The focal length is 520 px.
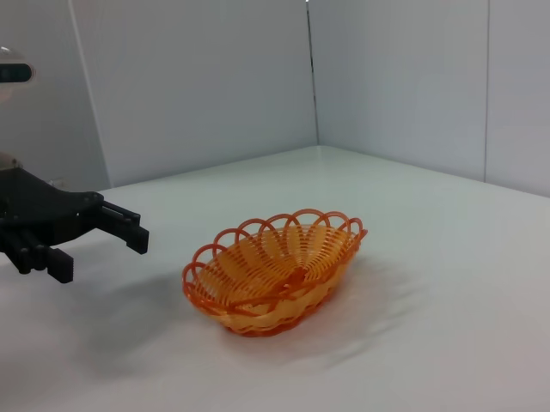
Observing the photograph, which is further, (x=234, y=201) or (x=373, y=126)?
(x=373, y=126)

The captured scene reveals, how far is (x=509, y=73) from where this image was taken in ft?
1.994

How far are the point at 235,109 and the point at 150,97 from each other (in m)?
0.152

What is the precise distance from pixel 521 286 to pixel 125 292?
33.1 cm

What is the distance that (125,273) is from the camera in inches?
20.06

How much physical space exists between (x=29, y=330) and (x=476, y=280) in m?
0.360

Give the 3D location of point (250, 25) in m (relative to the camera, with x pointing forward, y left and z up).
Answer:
(0.911, 0.052, 0.317)

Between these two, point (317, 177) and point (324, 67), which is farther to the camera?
point (324, 67)

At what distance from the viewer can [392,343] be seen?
0.349 m

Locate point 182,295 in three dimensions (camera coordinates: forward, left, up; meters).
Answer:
(0.450, 0.084, -0.077)

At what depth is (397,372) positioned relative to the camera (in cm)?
32.0

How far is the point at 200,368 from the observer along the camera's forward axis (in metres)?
0.346

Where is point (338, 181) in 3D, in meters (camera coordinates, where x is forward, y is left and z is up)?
(0.745, -0.083, 0.037)

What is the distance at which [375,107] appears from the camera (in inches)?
33.29

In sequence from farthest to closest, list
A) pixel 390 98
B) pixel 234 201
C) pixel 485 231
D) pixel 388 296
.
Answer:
1. pixel 390 98
2. pixel 234 201
3. pixel 485 231
4. pixel 388 296

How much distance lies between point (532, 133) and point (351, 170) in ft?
0.888

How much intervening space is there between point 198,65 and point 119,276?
48.9cm

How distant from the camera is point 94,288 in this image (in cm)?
48.4

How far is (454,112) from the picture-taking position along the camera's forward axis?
27.47 inches

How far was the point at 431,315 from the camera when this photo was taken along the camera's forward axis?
0.378m

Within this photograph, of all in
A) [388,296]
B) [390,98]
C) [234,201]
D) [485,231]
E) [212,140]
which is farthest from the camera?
[212,140]

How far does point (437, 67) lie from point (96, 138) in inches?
21.16

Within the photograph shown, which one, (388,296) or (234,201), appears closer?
(388,296)
